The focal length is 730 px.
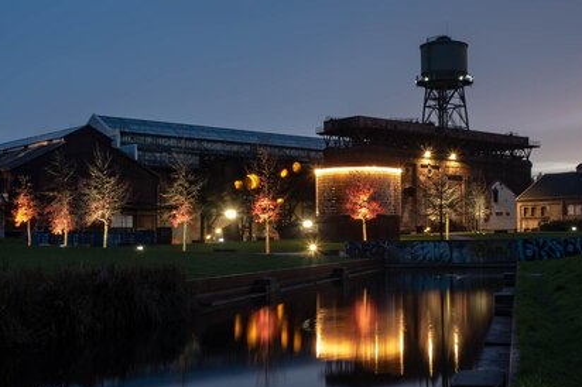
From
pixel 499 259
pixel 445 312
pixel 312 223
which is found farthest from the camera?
pixel 312 223

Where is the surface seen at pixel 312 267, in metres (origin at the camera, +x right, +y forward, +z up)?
(1.13, 37.32, -3.78)

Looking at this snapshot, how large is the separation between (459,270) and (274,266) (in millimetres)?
16472

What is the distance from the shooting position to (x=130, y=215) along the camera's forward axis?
216 feet

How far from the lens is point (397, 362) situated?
653 inches

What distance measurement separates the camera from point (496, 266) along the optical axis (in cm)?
4938

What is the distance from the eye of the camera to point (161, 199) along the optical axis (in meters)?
68.7

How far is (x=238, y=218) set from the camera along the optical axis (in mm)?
73377

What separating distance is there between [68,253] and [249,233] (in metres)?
38.5

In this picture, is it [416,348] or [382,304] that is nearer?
[416,348]

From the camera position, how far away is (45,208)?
55.0m

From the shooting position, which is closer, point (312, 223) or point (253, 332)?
point (253, 332)

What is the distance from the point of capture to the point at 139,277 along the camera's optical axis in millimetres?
22505

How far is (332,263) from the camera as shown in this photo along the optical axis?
133ft

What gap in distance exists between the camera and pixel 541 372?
974cm

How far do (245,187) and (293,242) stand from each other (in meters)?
10.9

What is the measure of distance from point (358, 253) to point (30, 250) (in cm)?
2210

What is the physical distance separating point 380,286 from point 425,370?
22.4m

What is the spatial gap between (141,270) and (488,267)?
3192 cm

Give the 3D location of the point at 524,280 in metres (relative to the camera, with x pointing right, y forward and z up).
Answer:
(8.83, 27.07, -3.29)

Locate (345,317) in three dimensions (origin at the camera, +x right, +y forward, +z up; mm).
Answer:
(1843, 24670, -4178)

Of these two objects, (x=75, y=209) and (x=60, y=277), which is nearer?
(x=60, y=277)

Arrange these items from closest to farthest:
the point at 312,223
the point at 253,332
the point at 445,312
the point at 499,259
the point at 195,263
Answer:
the point at 253,332 < the point at 445,312 < the point at 195,263 < the point at 499,259 < the point at 312,223
